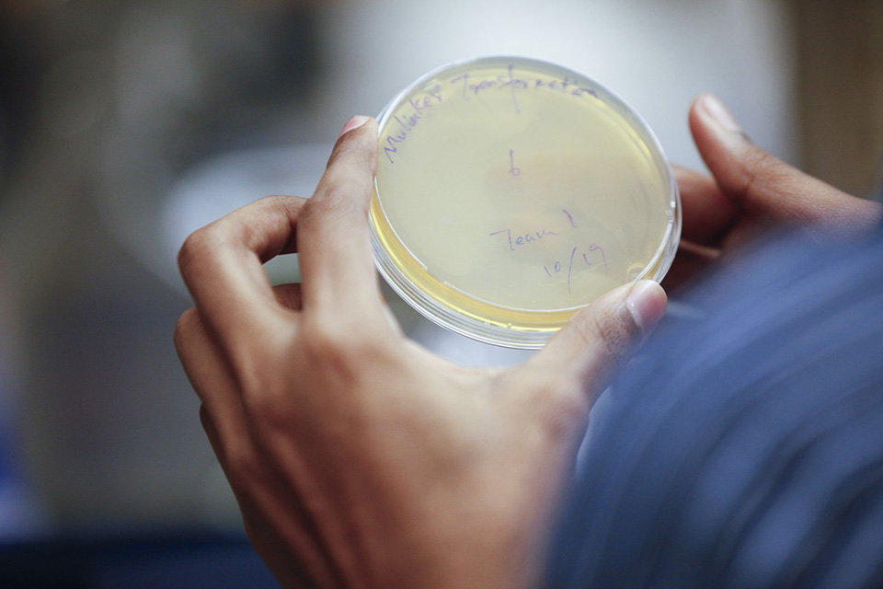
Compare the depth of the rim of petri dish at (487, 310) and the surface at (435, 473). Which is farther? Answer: Seen from the camera, of the rim of petri dish at (487, 310) and the surface at (435, 473) the further one is the rim of petri dish at (487, 310).
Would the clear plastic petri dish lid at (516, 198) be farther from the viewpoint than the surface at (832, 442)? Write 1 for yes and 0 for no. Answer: 1
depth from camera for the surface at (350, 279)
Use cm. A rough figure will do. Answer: In this image, the depth of the surface at (350, 279) is roughly 17 centimeters.
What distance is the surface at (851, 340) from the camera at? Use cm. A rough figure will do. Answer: From where the picture was taken, the surface at (851, 340) is about 19 centimeters away.
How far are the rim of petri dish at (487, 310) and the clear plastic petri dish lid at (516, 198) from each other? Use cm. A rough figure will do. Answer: Straight-line distance, the rim of petri dish at (487, 310) to the clear plastic petri dish lid at (516, 198): 4 centimeters.
